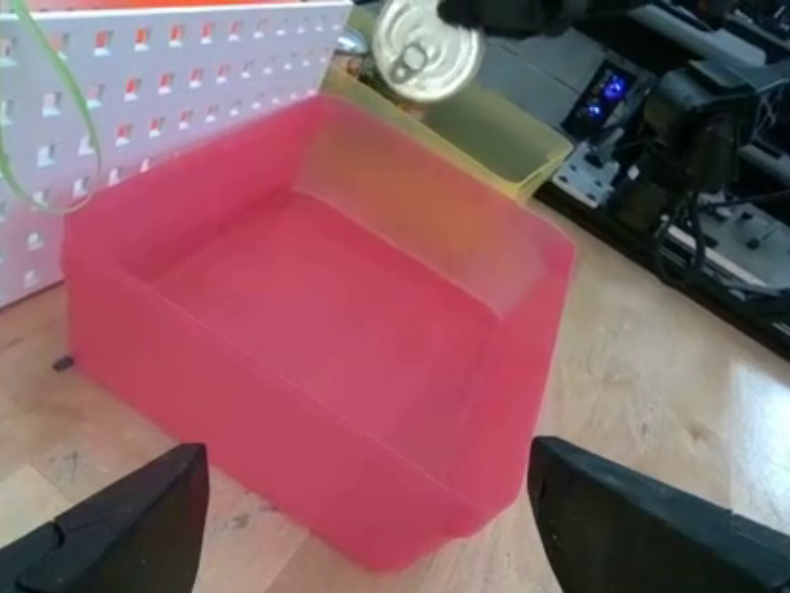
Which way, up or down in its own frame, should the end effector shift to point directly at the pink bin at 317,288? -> Down.
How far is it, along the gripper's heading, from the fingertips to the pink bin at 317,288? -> ~25.5 cm.
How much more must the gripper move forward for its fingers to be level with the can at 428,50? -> ~38.3 cm.
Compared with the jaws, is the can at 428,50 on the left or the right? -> Right.
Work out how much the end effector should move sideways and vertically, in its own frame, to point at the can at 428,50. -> Right 7.3 cm; up 10.6 cm.
